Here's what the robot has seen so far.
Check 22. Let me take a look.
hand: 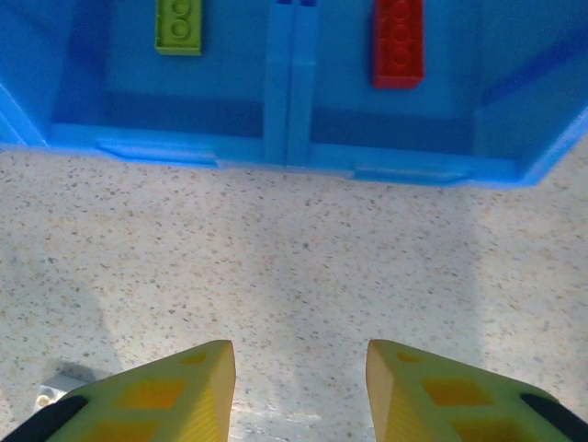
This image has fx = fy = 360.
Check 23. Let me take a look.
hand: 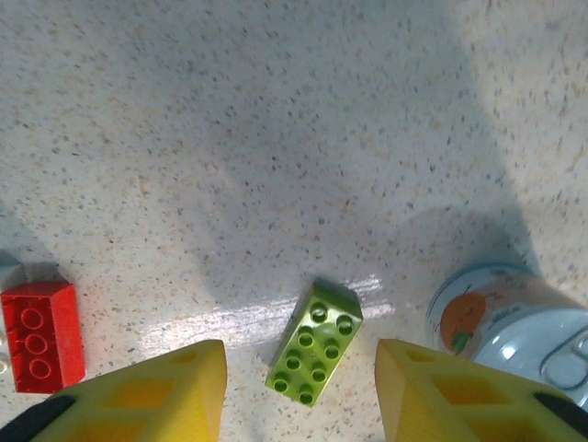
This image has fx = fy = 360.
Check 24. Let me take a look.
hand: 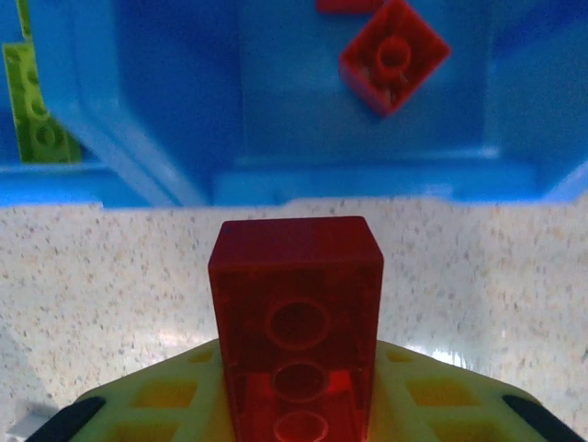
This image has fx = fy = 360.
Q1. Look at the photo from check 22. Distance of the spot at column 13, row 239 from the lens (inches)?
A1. Approximately 10.4 inches.

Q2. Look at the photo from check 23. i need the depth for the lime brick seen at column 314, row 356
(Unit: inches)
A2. Approximately 7.9 inches.

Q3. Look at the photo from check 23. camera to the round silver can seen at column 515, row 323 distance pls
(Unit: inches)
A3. Approximately 5.8 inches.

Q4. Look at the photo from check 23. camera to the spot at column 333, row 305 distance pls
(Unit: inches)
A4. Approximately 7.7 inches.

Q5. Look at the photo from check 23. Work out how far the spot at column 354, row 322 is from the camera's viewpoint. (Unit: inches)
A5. Approximately 7.7 inches.

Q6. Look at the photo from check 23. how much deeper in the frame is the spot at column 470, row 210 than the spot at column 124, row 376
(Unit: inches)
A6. Approximately 5.1 inches.

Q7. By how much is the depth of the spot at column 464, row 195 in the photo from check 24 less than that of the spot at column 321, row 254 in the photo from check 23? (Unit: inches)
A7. 2.8 inches.

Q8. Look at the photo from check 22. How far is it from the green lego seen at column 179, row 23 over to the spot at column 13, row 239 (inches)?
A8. Approximately 7.8 inches.

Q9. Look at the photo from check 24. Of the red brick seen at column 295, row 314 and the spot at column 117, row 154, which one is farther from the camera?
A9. The spot at column 117, row 154.

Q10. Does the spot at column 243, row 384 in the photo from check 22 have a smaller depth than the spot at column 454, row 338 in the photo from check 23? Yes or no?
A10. No.

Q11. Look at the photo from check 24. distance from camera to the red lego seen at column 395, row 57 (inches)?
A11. Approximately 5.7 inches.

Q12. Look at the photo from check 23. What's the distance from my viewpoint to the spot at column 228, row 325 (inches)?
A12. Approximately 8.7 inches.

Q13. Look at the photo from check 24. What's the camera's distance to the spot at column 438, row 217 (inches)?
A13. Approximately 7.7 inches.

